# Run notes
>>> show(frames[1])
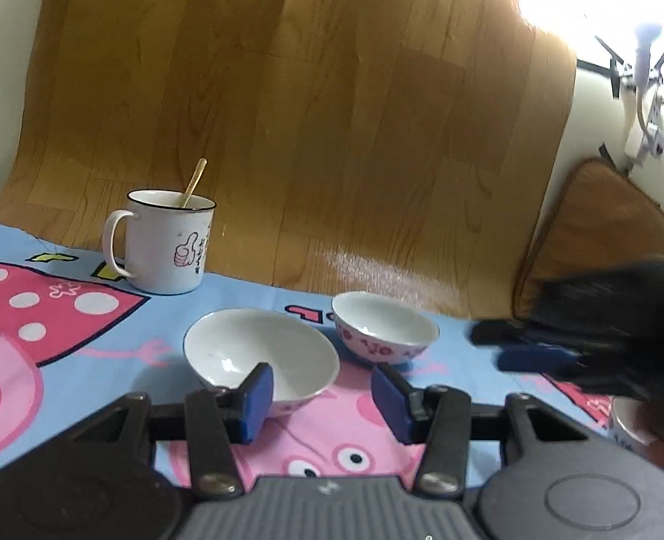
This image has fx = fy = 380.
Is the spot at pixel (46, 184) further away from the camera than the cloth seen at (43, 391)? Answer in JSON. {"answer": true}
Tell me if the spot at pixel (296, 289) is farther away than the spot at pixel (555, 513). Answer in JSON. {"answer": true}
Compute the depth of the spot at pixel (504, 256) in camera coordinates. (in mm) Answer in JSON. {"answer_mm": 508}
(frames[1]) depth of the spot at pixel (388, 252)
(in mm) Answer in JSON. {"answer_mm": 484}
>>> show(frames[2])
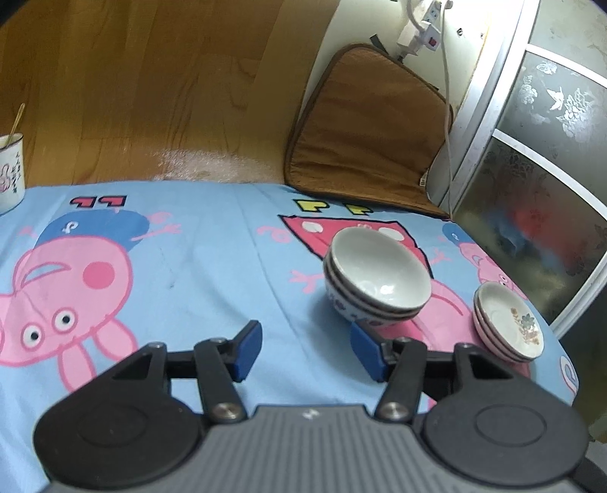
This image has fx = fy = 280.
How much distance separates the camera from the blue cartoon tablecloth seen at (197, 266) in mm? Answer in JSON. {"answer_mm": 235}
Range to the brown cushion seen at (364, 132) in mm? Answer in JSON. {"answer_mm": 492}
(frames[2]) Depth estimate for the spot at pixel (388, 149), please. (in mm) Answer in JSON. {"answer_mm": 544}
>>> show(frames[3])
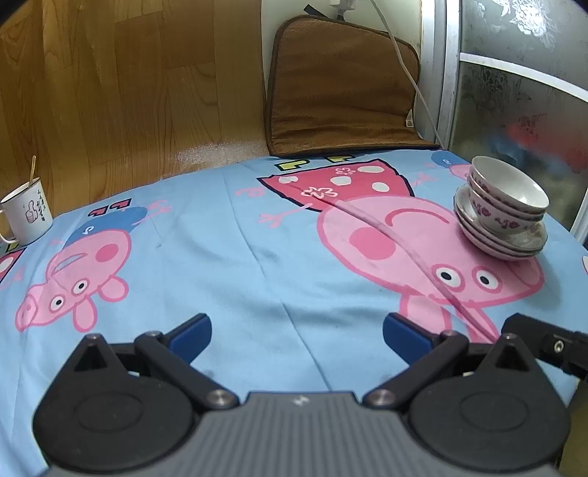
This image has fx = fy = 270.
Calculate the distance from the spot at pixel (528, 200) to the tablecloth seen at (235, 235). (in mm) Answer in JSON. {"answer_mm": 301}
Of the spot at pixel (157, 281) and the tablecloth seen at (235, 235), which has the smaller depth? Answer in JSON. {"answer": "spot at pixel (157, 281)"}
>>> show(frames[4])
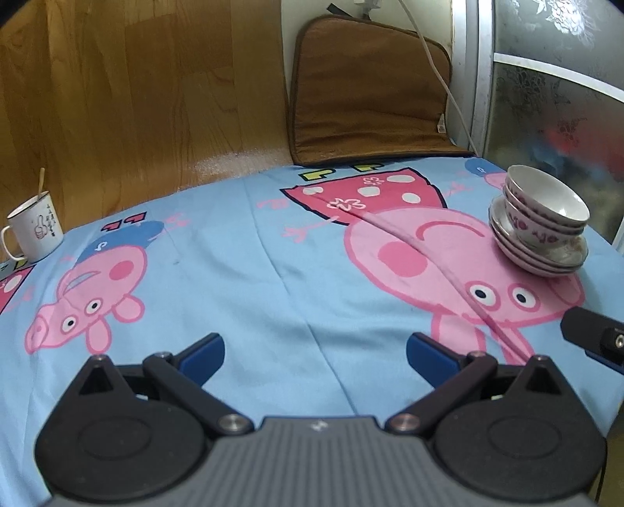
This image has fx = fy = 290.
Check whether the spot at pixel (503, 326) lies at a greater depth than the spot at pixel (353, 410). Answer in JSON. {"answer": true}
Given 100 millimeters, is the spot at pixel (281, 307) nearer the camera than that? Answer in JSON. {"answer": false}
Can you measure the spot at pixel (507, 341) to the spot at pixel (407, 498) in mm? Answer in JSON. {"answer_mm": 181}
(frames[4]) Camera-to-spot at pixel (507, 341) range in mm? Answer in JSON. {"answer_mm": 170}
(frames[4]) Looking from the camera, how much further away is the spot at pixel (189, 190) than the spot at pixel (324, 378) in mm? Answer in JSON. {"answer_mm": 251}
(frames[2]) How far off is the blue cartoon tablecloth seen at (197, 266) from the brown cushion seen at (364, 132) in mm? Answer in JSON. {"answer_mm": 410}
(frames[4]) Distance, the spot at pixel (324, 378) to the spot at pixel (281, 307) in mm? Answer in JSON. {"answer_mm": 64}
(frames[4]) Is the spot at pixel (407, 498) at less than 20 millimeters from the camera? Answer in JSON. {"answer": false}
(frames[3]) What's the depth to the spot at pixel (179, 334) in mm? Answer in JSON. {"answer_mm": 103}
